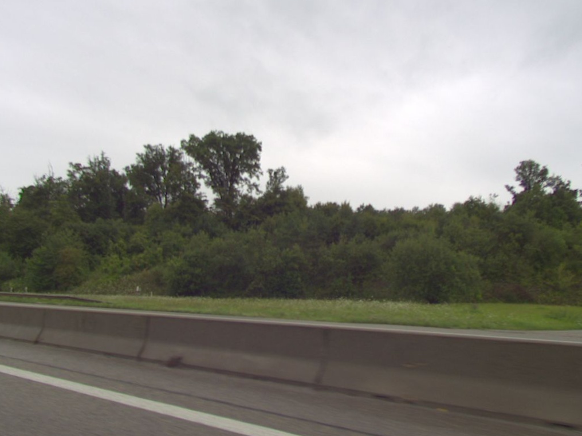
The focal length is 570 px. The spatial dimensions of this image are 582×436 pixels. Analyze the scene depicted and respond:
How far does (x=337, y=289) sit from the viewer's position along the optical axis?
77.7m

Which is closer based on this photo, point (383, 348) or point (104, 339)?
point (383, 348)

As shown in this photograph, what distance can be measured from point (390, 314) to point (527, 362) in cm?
2850

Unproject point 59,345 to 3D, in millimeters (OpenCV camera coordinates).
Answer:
(-4889, 2622, 11698)

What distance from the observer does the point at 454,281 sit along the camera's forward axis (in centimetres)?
5098

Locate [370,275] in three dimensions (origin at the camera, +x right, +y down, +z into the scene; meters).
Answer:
(11.04, 7.87, 80.00)

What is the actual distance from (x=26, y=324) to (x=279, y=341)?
799 centimetres

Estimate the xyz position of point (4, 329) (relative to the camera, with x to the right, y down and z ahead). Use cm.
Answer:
(-716, 272, 1378)

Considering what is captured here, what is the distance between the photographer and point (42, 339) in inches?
488

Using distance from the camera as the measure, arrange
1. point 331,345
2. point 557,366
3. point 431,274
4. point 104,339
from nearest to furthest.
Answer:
point 557,366 → point 331,345 → point 104,339 → point 431,274

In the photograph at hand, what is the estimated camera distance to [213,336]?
8.99 meters

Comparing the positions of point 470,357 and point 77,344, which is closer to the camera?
point 470,357

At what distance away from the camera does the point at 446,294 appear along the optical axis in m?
50.5

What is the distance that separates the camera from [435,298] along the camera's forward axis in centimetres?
5119

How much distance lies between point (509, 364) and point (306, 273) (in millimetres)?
73856

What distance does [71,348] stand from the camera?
37.3 feet

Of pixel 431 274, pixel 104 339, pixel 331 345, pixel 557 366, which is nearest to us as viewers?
pixel 557 366

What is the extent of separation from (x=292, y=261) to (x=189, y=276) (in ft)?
46.6

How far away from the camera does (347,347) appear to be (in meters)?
7.33

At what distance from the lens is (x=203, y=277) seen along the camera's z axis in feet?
253

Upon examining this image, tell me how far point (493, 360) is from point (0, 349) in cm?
995

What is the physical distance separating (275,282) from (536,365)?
7268cm

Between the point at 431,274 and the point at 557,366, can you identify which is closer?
the point at 557,366
